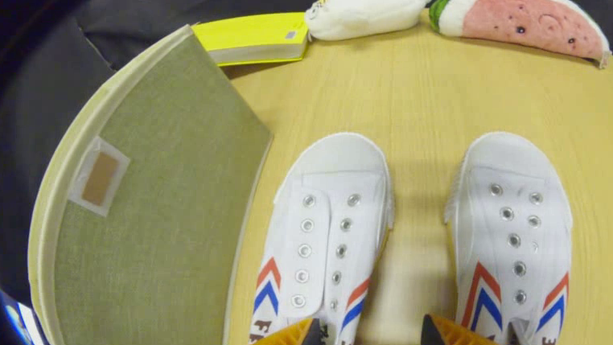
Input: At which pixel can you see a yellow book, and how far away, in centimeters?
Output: (255,38), 34.7 cm
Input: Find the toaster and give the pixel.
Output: toaster not found
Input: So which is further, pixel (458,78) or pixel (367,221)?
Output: pixel (458,78)
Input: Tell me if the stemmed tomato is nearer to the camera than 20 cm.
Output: not found
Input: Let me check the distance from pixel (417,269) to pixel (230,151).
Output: 19.7 cm
